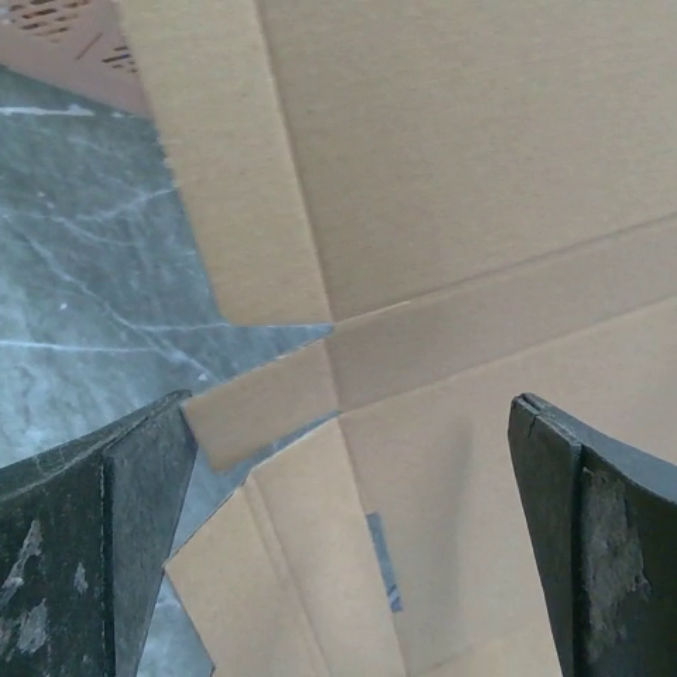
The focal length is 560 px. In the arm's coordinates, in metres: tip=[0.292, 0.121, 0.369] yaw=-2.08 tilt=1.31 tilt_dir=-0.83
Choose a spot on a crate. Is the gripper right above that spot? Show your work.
Crate: at (64, 43)
Where the gripper would land: (340, 400)
Error right in the picture: about 0.000 m
Error up in the picture: about 0.309 m
Picture right, in the arm's axes = (cos(yaw), sin(yaw)) = (cos(-2.08), sin(-2.08)) = (-0.487, -0.873)
Picture up, in the arm's axes = (-sin(yaw), cos(yaw)) = (0.873, -0.487)
Move = error right * picture right + error up * picture up = 0.000 * (-0.487, -0.873) + 0.309 * (0.873, -0.487) = (0.270, -0.150) m
Target = tip + move = (0.292, 0.121) + (0.270, -0.150) = (0.562, -0.029) m
Distance to move = sqrt(0.270^2 + (-0.150)^2) = 0.309 m
Lined up (within 0.02 m)? 0.309 >= 0.02, so no
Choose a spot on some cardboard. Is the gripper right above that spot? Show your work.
Cardboard: at (553, 200)
Where the gripper would land: (340, 400)
Error right in the picture: about 0.023 m
Error up in the picture: about 0.053 m
Picture right, in the arm's axes = (cos(yaw), sin(yaw)) = (cos(-2.08), sin(-2.08)) = (-0.487, -0.873)
Picture up, in the arm's axes = (-sin(yaw), cos(yaw)) = (0.873, -0.487)
Move = error right * picture right + error up * picture up = 0.023 * (-0.487, -0.873) + 0.053 * (0.873, -0.487) = (0.035, -0.046) m
Target = tip + move = (0.292, 0.121) + (0.035, -0.046) = (0.327, 0.075) m
Distance to move = sqrt(0.035^2 + (-0.046)^2) = 0.058 m
Lined up (within 0.02 m)? 0.058 >= 0.02, so no
